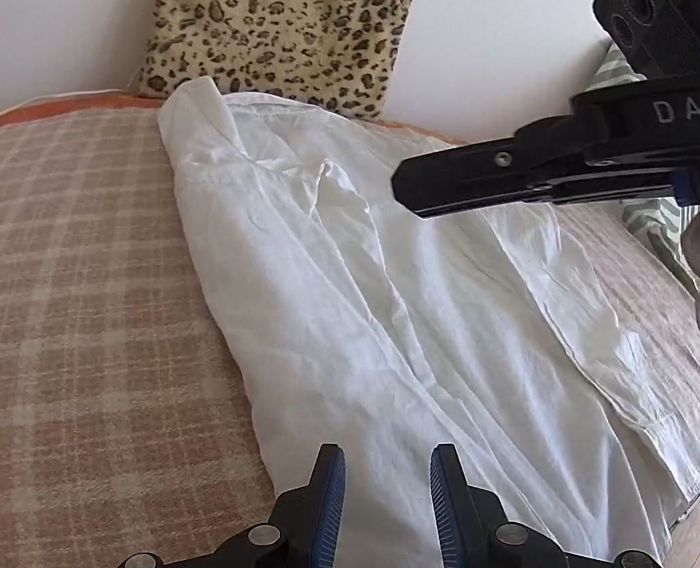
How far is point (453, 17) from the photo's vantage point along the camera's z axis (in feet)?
2.048

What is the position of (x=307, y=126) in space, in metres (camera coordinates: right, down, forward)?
(-0.050, -0.182, 0.451)

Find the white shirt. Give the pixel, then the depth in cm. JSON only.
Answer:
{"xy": [396, 340], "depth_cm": 22.8}

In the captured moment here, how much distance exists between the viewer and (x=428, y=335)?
0.239 metres

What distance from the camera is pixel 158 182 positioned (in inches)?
11.86

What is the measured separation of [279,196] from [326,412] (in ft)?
0.533

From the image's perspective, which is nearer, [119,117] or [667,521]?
[667,521]

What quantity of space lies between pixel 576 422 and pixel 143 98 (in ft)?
1.991

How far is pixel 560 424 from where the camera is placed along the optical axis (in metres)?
0.210

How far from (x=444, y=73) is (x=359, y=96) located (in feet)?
0.776

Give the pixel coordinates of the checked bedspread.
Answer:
[25, 306]

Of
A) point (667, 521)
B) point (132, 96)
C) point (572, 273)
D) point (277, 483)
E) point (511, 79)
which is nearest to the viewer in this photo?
point (277, 483)

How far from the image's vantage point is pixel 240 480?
146 mm

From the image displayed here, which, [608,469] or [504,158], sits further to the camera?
[608,469]

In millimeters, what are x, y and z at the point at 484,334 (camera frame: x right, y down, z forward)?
(87, 32, 257)

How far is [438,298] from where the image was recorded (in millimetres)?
271

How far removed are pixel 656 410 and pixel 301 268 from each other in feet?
0.932

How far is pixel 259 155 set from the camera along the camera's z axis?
36.8cm

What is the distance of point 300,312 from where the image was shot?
0.203 metres
